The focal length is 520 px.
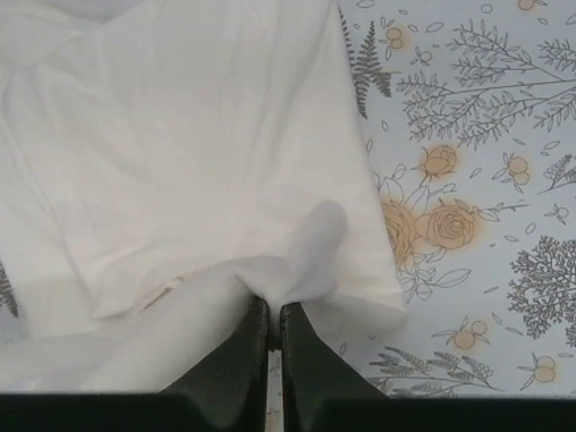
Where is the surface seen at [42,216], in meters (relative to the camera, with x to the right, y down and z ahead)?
(-0.167, 0.000, 0.351)

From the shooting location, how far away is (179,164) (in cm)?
33.8

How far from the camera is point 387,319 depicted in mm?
307

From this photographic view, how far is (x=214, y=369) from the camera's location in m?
0.090

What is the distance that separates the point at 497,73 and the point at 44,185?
0.300m

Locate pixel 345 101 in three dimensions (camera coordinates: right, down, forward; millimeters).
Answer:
(35, -71, 325)

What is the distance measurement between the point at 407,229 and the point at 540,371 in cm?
11.1

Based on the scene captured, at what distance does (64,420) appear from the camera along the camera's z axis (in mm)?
32

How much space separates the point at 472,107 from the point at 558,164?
59 mm

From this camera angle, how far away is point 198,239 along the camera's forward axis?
33.1 centimetres

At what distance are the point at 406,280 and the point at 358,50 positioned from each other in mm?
144

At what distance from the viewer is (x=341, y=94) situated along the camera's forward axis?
32.6cm

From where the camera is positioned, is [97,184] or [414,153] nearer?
[414,153]

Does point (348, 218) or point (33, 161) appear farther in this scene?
point (33, 161)

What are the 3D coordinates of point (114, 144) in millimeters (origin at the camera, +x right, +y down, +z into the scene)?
(-116, -47, 347)

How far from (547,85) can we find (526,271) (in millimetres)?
110

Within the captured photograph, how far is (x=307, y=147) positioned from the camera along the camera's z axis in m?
0.326

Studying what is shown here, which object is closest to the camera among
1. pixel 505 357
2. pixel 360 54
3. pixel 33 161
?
pixel 505 357

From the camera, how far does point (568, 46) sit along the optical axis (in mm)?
307

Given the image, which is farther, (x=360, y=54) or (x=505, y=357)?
(x=360, y=54)

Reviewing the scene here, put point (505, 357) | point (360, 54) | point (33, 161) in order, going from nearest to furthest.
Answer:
point (505, 357), point (360, 54), point (33, 161)

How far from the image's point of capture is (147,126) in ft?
1.129

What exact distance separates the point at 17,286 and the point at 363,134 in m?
0.253
